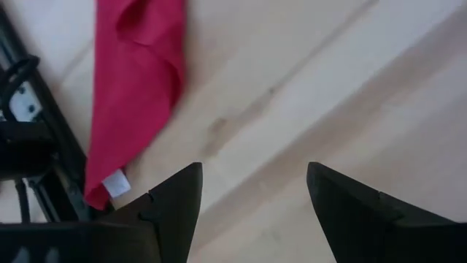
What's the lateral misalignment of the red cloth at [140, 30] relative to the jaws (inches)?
4.1 left
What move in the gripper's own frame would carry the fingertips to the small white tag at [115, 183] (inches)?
5.7 left, 3.4 down, 5.2 forward
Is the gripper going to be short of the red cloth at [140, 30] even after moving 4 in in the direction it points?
Yes
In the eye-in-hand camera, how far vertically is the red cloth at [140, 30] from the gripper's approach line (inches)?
2.8 up
